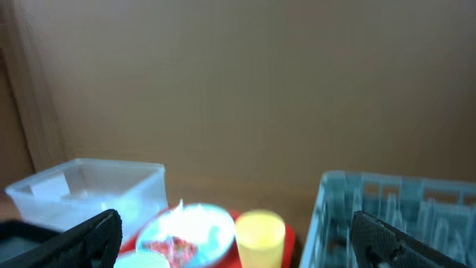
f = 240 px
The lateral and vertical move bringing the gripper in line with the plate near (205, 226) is 64 millimeters to the left and 309 millimeters down.
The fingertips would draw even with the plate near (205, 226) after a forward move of 299 millimeters.
